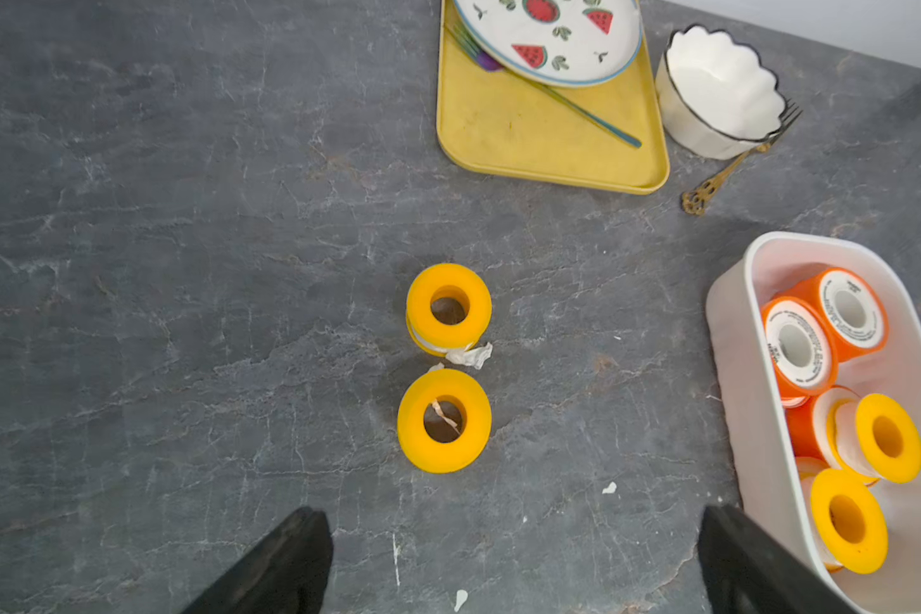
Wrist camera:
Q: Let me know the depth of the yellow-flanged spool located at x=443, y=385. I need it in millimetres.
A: 270 mm
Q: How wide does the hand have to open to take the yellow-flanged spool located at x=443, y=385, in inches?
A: 2.2 in
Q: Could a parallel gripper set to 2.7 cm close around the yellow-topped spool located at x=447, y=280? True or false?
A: False
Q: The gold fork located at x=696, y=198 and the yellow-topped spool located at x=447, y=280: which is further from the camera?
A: The gold fork
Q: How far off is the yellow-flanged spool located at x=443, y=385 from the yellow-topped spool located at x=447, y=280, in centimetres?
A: 6.8 cm
